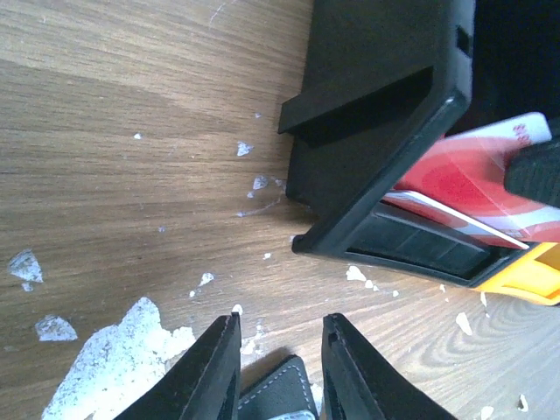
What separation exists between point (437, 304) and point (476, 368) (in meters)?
0.07

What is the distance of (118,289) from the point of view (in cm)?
10.7

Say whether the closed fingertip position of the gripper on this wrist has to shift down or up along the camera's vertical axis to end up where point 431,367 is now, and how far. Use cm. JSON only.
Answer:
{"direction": "down", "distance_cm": 5.9}

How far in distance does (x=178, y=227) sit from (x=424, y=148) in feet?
0.27

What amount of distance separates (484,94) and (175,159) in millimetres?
176

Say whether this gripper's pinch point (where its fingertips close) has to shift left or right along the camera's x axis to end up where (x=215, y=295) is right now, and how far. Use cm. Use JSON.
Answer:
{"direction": "left", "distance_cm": 2.4}

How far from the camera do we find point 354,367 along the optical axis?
66 millimetres

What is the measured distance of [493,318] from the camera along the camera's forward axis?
260mm

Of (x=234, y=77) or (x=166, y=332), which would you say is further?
(x=234, y=77)

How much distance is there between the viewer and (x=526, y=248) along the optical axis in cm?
15.6

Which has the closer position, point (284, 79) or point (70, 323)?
point (70, 323)

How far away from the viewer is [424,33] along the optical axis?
93 millimetres

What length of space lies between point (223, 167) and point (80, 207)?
51mm

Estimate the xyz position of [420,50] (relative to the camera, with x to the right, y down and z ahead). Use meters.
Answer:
(0.038, -0.044, 0.092)

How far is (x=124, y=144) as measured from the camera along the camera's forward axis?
0.11m

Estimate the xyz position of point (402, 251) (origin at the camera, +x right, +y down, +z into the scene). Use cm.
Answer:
(4.8, 1.5, 13.3)

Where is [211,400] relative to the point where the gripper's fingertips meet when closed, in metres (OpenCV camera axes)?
(-0.014, 0.003, -0.027)

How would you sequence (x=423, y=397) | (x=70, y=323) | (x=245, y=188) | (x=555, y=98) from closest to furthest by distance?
(x=423, y=397) < (x=70, y=323) < (x=245, y=188) < (x=555, y=98)

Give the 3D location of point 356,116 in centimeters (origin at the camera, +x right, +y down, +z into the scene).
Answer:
(2.6, -3.3, 11.5)

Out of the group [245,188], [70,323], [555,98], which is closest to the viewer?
[70,323]

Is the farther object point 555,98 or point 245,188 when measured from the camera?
point 555,98

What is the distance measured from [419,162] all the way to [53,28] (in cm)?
11.9

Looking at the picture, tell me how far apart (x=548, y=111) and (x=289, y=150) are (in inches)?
5.04

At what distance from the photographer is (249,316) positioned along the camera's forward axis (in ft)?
0.44

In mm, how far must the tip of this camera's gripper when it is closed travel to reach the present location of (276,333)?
48

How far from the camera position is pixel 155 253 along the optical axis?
0.11 metres

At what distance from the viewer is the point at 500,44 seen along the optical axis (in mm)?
189
